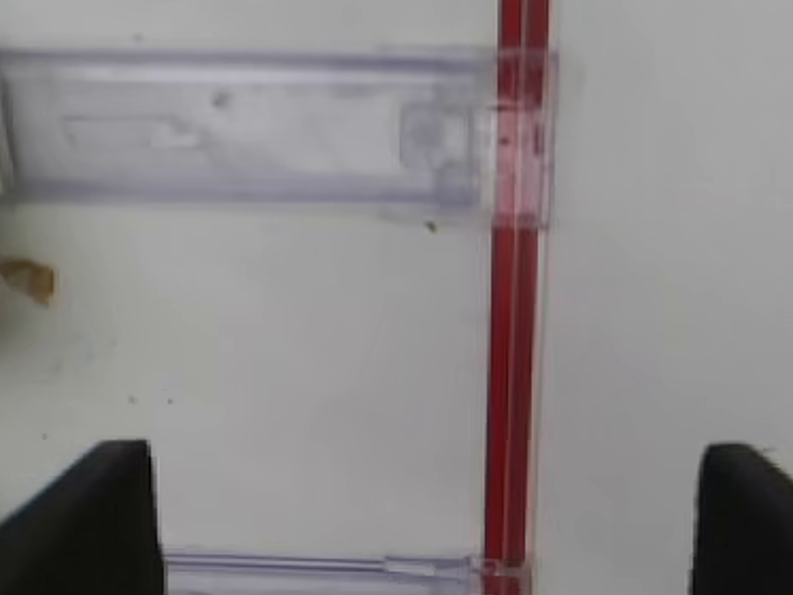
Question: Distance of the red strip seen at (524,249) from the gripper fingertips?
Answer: Looks like 0.115 metres.

